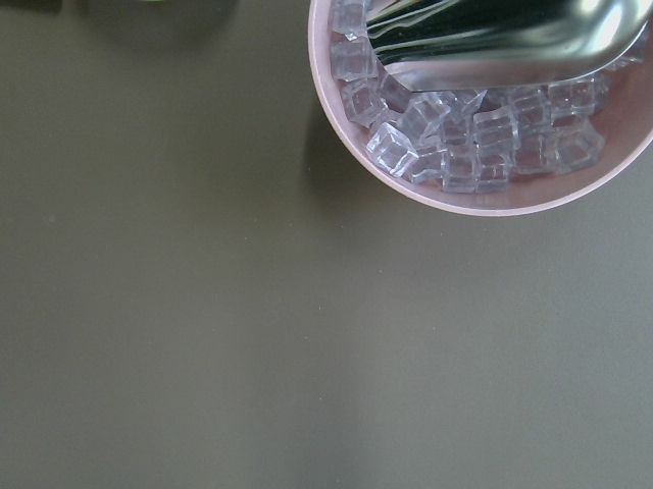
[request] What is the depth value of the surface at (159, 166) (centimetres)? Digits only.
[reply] 36.4
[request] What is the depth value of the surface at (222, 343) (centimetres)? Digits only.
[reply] 36.4
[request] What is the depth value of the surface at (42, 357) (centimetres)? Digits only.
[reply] 37.9
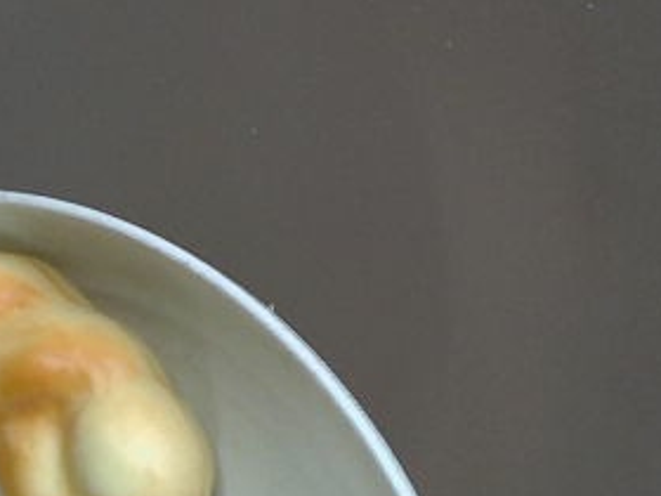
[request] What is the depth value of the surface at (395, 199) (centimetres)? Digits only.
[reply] 32.7
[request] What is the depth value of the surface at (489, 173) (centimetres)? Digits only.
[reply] 31.4
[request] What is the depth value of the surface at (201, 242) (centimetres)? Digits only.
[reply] 35.8
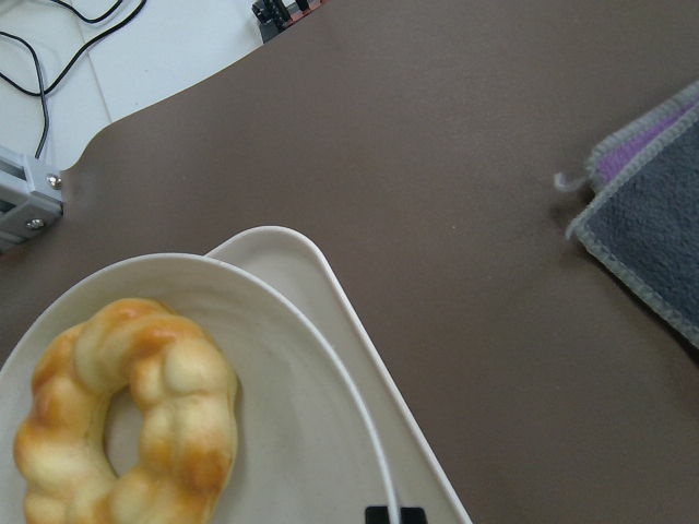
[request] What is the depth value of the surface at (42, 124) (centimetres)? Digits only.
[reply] 46.1
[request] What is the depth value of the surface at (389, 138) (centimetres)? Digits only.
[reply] 24.3
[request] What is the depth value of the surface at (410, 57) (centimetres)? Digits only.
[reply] 25.0
